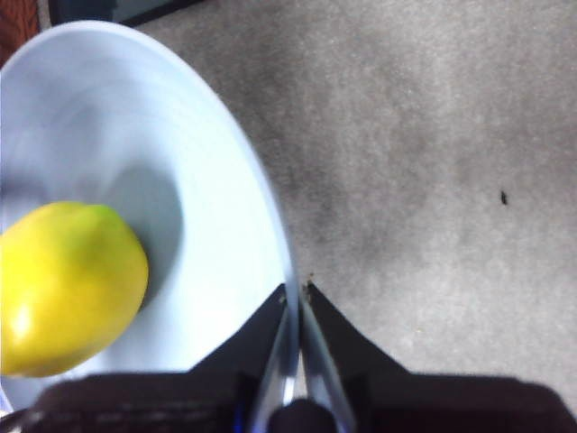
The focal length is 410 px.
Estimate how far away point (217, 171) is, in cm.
15.8
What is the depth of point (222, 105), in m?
0.112
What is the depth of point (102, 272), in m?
0.164
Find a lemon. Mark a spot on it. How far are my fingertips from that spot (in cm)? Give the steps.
Where the fingertips would meet: pixel (298, 312), depth ≈ 12.3 cm
Lemon: pixel (68, 284), depth ≈ 15.4 cm
Forward = object depth - fingertip depth = 15.4 - 12.3 = 3.1 cm
Right of the fingertips ≈ -8.7 cm
Down from the fingertips ≈ -0.4 cm
Straight-line distance = √(forward² + right² + down²) = √(3.1² + (-8.7)² + (-0.4)²) = 9.2 cm
